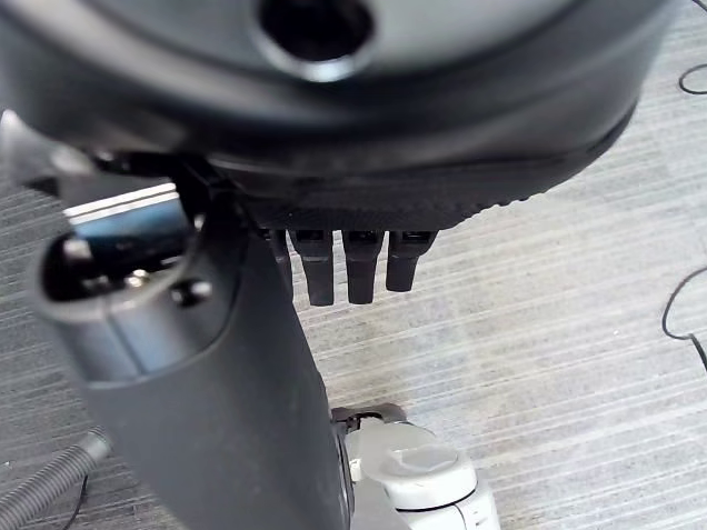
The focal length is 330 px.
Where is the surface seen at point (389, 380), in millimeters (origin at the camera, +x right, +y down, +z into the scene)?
(67, 217, 618)

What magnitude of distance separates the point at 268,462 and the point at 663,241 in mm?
849

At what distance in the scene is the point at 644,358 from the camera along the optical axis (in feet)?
1.997

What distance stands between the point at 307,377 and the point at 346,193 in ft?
0.155

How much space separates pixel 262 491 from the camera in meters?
0.072

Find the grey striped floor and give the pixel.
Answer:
[554, 310]

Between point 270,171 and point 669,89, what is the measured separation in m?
0.997

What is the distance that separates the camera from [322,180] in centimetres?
6.1

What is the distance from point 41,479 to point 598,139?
66.1 cm

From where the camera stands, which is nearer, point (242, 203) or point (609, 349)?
point (242, 203)

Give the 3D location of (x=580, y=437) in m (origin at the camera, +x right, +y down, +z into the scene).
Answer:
(0.407, 0.309, 0.589)

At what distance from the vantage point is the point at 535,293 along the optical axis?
63.6 cm

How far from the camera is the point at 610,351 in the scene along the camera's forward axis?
61.2 centimetres

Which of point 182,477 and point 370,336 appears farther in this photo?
point 370,336

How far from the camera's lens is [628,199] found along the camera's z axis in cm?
66.5

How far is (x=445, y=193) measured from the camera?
2.80 inches

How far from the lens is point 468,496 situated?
0.283 meters

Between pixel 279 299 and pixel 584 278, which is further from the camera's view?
pixel 584 278
